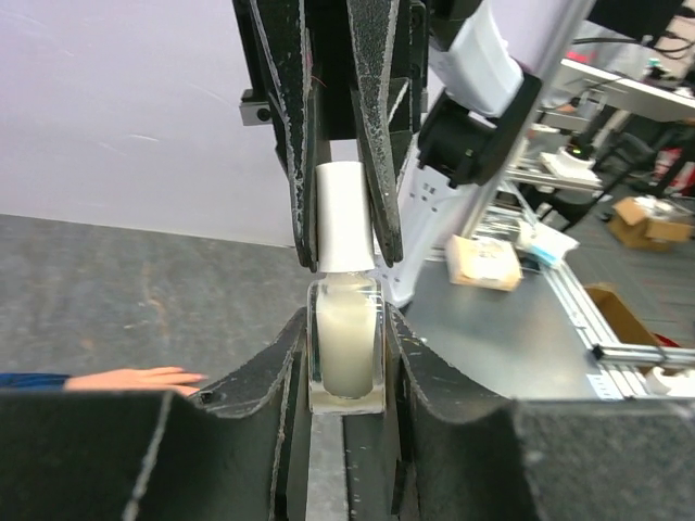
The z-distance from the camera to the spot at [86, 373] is 57.4 centimeters.
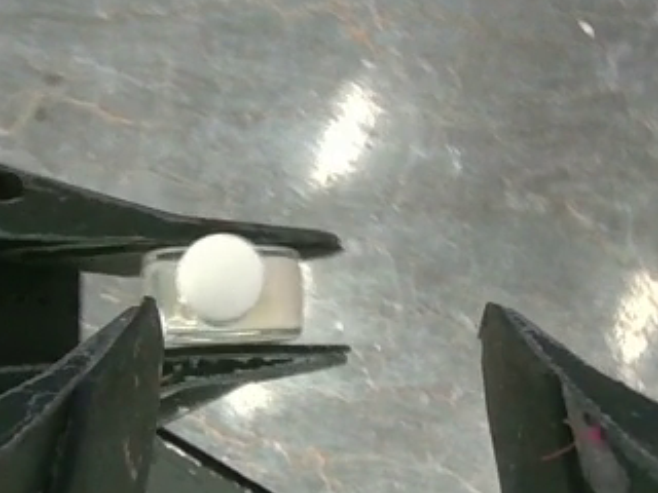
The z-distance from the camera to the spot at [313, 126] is 51.1 centimeters.
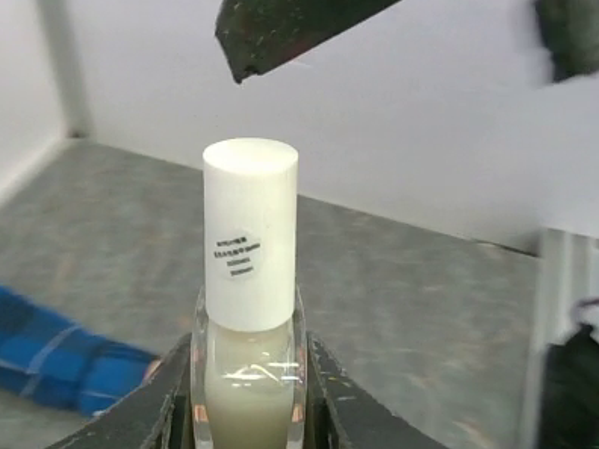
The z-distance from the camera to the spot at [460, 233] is 85.6 centimeters.
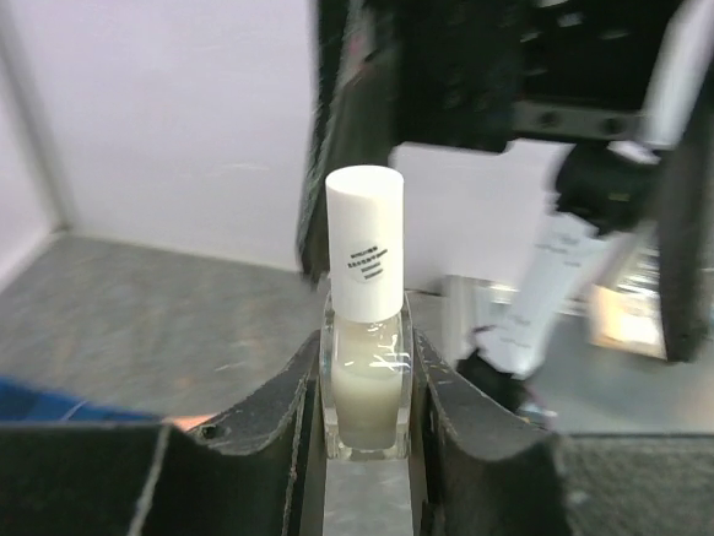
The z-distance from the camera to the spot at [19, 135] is 79.4 centimeters.
